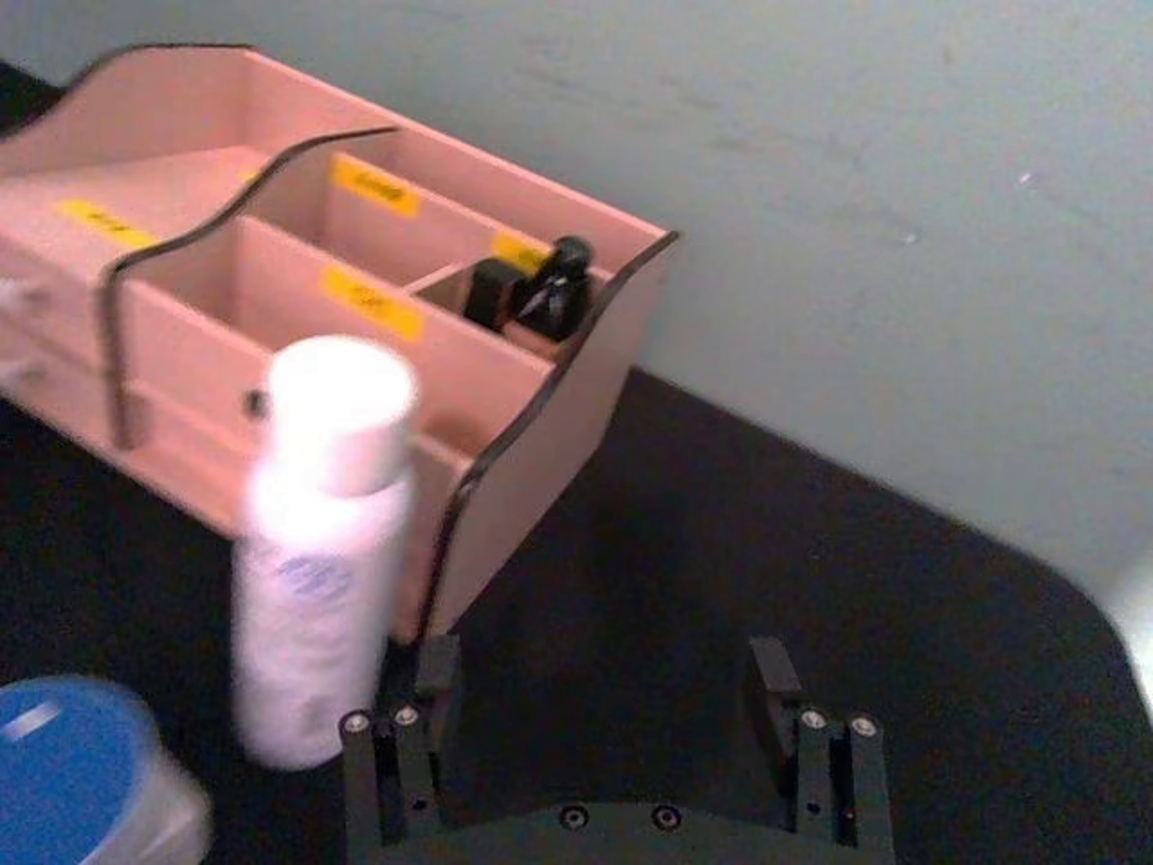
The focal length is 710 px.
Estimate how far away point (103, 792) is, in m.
0.164
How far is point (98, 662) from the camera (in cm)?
24.3
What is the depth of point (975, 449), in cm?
46.0
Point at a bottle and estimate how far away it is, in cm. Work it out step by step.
Location: (317, 559)
Endpoints: (242, 539), (400, 569)
Size in pixels = sqrt((400 - 242)**2 + (569 - 539)**2) = 161 px
Real size ~ 4.2 cm
Depth = focal length * real size / size in pixels = 710 * 4.2 / 161 = 18.5 cm
